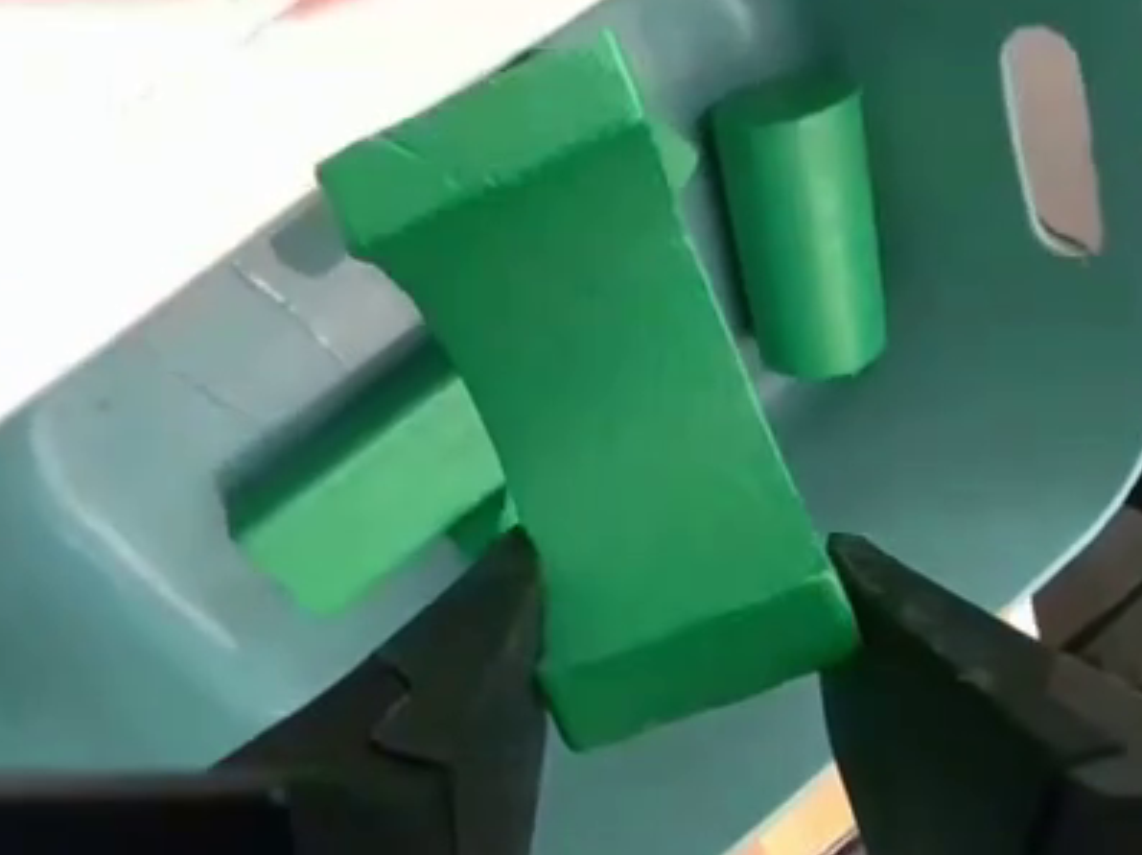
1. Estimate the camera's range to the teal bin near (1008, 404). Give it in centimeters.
Roughly 20.6 centimeters.
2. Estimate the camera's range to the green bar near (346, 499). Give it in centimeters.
Roughly 19.0 centimeters.
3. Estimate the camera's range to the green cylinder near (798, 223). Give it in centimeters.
Roughly 20.3 centimeters.
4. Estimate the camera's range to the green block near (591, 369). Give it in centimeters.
Roughly 9.2 centimeters.
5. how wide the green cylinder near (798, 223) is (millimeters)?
Around 32 millimeters, I'd say.
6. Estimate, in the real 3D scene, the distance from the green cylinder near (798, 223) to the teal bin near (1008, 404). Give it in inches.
Looks like 2.4 inches.
